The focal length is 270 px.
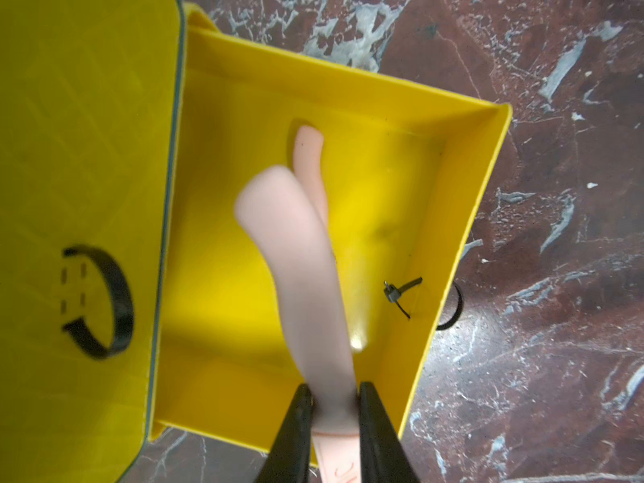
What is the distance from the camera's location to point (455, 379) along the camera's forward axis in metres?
0.19

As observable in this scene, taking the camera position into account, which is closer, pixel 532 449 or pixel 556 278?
pixel 556 278

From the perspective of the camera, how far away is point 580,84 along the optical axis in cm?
15.1

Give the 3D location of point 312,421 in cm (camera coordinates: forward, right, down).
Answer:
(7.5, -0.2, 4.6)

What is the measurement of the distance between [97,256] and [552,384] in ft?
0.88

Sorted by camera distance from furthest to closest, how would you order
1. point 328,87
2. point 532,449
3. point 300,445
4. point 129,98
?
point 532,449
point 328,87
point 129,98
point 300,445

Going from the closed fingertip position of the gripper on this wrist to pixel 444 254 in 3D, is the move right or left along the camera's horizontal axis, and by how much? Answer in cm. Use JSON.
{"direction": "right", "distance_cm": 5.2}

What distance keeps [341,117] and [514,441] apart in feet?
0.82

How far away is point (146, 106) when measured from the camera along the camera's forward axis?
0.09 metres

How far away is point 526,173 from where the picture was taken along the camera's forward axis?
6.41 inches

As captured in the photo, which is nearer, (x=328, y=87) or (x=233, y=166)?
(x=328, y=87)

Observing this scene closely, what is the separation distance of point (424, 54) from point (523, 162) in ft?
0.28

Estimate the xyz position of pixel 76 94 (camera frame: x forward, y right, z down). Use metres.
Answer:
(0.073, -0.063, -0.036)

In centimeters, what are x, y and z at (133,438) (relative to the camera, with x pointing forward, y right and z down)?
(12.7, -8.5, 8.4)

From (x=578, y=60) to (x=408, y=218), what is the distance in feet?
0.42

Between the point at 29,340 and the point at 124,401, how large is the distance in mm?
56

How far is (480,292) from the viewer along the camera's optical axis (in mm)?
179

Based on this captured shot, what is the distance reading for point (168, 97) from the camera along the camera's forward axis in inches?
4.04

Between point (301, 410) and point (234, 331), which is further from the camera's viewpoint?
point (234, 331)

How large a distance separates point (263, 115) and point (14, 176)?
130mm

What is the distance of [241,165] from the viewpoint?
0.595 feet

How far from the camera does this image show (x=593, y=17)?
0.473 feet

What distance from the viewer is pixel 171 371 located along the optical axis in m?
0.18

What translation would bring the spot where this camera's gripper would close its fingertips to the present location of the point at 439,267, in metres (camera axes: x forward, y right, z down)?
(0.030, 0.051, -0.038)

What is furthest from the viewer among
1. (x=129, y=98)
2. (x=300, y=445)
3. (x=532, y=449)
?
(x=532, y=449)

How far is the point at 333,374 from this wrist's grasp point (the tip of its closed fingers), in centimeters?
1.8

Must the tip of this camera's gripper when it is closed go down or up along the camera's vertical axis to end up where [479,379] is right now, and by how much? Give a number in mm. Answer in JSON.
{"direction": "down", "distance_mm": 43}
